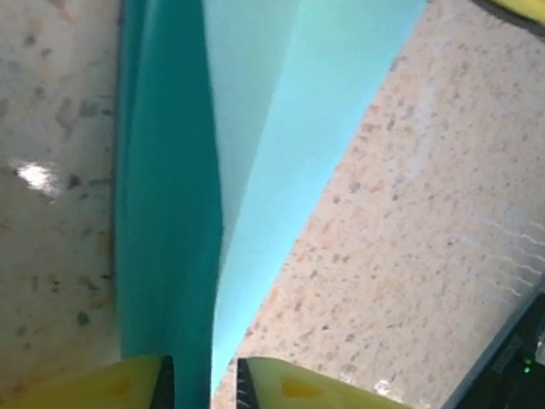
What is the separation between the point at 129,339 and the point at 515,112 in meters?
0.20

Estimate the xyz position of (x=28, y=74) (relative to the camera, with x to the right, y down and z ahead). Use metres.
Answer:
(-0.028, -0.015, 0.065)

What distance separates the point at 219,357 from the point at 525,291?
1.200 ft

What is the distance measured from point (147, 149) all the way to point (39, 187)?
0.63 inches

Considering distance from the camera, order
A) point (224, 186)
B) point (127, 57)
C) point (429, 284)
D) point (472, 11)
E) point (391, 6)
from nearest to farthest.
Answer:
point (127, 57) → point (224, 186) → point (391, 6) → point (472, 11) → point (429, 284)

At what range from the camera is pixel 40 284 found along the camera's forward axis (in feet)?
0.26

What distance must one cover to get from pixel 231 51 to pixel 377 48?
2.01 inches

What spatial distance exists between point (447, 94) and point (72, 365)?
0.434 feet

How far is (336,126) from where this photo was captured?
0.13m

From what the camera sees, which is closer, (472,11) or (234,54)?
(234,54)

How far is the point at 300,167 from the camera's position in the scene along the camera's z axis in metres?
0.12

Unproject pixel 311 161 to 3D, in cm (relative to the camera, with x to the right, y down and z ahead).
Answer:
(0.8, -0.9, 12.5)

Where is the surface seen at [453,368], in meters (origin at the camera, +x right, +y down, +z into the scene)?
(0.093, 0.085, 0.330)

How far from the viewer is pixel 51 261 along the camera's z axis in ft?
0.26

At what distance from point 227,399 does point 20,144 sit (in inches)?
3.37

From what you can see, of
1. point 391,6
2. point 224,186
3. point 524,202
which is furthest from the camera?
point 524,202

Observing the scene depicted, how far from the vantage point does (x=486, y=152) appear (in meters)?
0.23

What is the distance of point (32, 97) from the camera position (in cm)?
6.6

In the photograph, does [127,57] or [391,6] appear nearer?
[127,57]

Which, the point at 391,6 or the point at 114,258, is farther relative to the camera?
the point at 391,6

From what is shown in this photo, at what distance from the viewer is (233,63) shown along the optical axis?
0.09m

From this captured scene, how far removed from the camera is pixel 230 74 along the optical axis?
91 mm

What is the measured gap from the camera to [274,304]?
0.447 ft
